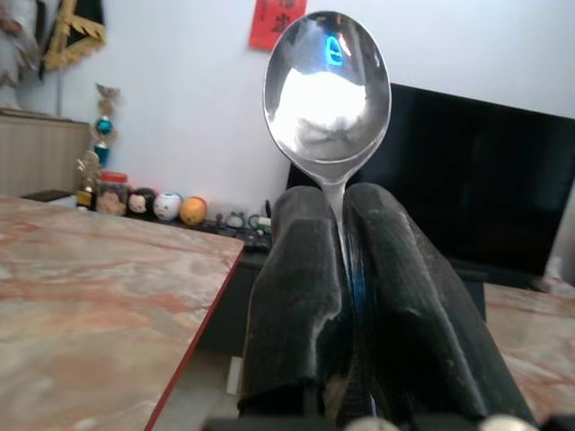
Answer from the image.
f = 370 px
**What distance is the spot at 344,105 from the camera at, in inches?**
about 4.3 inches

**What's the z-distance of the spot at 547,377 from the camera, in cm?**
about 47.3 centimetres

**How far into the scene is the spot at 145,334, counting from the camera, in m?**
about 0.406 metres

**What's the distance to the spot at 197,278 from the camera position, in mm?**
about 575 millimetres

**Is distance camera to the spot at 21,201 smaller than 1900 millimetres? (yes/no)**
yes

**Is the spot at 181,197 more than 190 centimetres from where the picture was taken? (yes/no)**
no

